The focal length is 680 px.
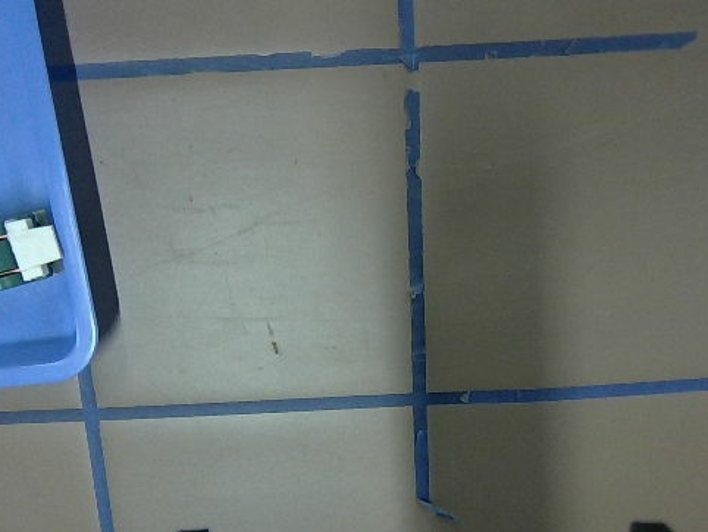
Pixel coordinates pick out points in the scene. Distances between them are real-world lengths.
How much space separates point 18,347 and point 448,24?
36.7 cm

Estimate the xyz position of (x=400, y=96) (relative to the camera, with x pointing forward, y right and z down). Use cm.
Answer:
(45.1, 3.0, -11.1)

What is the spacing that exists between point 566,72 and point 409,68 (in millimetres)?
102

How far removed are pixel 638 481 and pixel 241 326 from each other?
1.041ft

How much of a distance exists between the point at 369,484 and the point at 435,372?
0.331ft

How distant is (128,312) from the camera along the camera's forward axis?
0.48 m

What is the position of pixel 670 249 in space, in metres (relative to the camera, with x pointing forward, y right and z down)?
(0.469, 0.219, -0.012)

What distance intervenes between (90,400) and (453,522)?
0.28 metres

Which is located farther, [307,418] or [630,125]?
[307,418]

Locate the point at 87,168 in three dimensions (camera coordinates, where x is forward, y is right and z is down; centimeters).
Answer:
(46.1, -17.8, -6.5)

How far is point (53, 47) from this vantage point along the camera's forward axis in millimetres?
445

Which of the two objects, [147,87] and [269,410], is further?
[269,410]

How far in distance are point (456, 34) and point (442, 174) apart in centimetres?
8.8

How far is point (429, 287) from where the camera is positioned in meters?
0.48

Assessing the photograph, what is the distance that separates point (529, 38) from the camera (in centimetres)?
44.3

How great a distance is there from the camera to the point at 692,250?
46.9cm

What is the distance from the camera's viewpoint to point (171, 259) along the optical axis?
1.554 ft

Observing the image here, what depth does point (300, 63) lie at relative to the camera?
447 mm

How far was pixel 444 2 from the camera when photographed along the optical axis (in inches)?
17.30

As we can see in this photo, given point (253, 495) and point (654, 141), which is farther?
point (253, 495)

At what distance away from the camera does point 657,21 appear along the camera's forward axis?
44.1 centimetres
